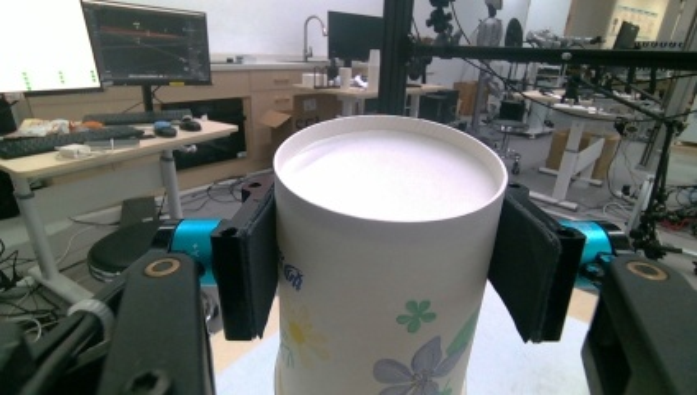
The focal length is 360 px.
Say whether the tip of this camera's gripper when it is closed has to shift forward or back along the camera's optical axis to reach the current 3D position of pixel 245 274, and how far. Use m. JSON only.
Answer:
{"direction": "back", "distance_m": 0.037}

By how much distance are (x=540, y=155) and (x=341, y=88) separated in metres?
2.567

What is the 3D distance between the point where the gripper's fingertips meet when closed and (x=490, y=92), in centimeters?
501.9

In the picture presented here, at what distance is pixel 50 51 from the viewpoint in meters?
1.208

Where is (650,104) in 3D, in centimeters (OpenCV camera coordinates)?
(119.9, -36.9, 140.8)

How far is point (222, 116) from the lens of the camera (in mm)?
2561

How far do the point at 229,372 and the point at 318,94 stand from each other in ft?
7.528

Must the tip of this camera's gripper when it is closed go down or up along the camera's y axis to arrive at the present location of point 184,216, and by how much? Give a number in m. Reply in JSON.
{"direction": "down", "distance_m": 0.107}

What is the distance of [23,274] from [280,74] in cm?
200.5

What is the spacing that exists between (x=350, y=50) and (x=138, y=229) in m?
2.212

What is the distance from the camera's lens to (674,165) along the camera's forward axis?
127.61 inches

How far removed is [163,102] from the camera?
2248mm

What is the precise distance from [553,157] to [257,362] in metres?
3.403

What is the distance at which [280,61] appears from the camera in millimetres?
3069

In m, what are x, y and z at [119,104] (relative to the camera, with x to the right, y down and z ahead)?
(-1.297, -0.525, 2.002)

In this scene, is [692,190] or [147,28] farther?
[692,190]

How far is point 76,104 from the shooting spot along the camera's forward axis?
186.1 cm

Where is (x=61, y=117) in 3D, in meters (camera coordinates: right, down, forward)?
(-1.481, -0.411, 1.825)

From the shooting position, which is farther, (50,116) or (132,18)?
(50,116)

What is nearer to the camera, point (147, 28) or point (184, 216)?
point (147, 28)

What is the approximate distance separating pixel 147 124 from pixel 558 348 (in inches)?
65.06

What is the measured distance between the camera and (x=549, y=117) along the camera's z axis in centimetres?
491.4

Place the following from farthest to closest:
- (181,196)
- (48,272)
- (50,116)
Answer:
(181,196), (50,116), (48,272)

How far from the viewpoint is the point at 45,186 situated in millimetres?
1400

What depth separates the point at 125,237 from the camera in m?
1.077

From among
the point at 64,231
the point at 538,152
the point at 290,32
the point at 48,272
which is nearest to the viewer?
the point at 48,272

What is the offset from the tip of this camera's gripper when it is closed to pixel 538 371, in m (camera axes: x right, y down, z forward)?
(0.218, 0.200, 0.311)
